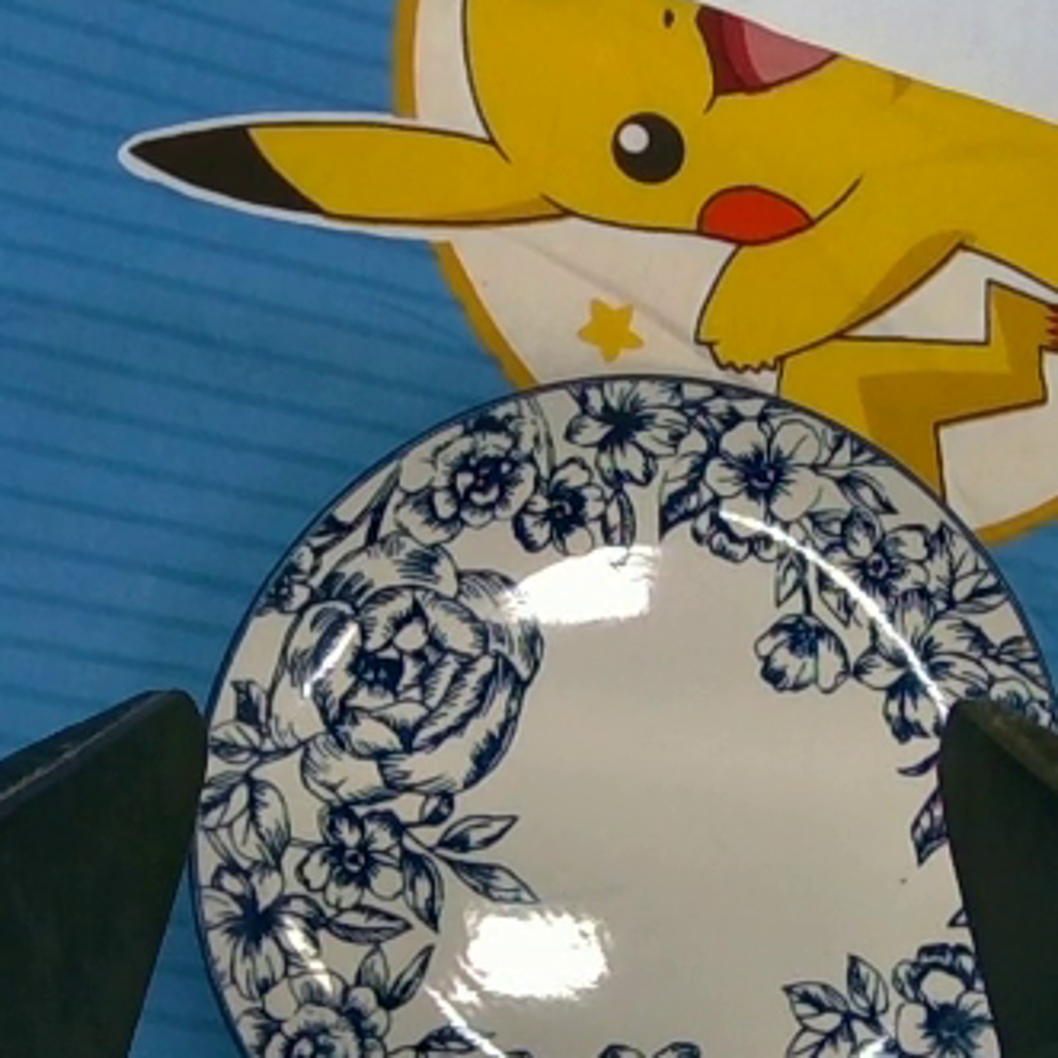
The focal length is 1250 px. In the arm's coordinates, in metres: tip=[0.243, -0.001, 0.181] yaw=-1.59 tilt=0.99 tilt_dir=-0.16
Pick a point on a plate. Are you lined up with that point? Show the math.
Plate: at (631, 816)
Spot straight below the gripper: (460, 708)
Offset right in the image ≈ 0.044 m
Offset up in the image ≈ -0.026 m
Image right, in the arm's axes = (cos(yaw), sin(yaw)) = (cos(-1.59), sin(-1.59)) = (-0.019, -1.000)
Image up, in the arm's axes = (-sin(yaw), cos(yaw)) = (1.000, -0.019)
Move = offset right × image right + offset up × image up = 0.044 × (-0.019, -1.000) + (-0.026) × (1.000, -0.019) = (-0.027, -0.044) m
Target = tip + move = (0.243, -0.001) + (-0.027, -0.044) = (0.216, -0.045) m
Distance to move = √((-0.027)² + (-0.044)²) = 0.052 m
Lined up (within 0.02 m)? 0.052 ≥ 0.02, so no
